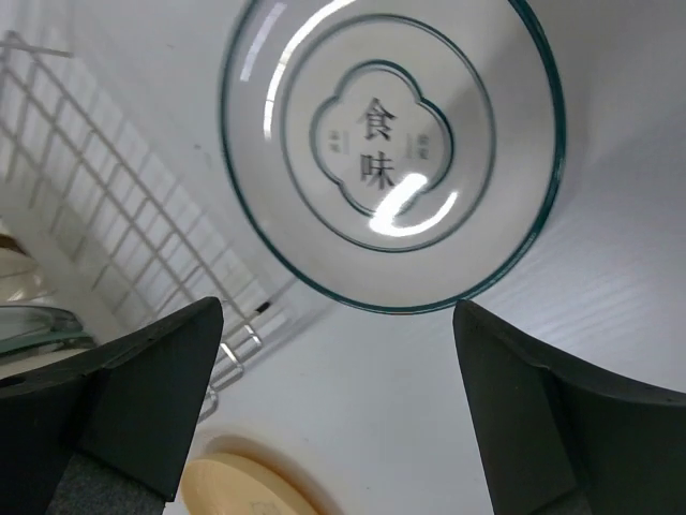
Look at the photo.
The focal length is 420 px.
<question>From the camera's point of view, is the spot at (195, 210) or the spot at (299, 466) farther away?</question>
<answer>The spot at (299, 466).</answer>
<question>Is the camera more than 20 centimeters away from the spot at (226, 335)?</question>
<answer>Yes.</answer>
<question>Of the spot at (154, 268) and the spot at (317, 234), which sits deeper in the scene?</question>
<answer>The spot at (154, 268).</answer>
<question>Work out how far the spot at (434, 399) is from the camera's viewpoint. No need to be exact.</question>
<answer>Around 27 centimeters.</answer>
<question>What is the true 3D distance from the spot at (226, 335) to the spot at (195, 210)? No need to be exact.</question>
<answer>Around 11 centimeters.</answer>
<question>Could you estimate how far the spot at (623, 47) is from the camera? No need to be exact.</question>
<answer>Around 16 centimeters.</answer>
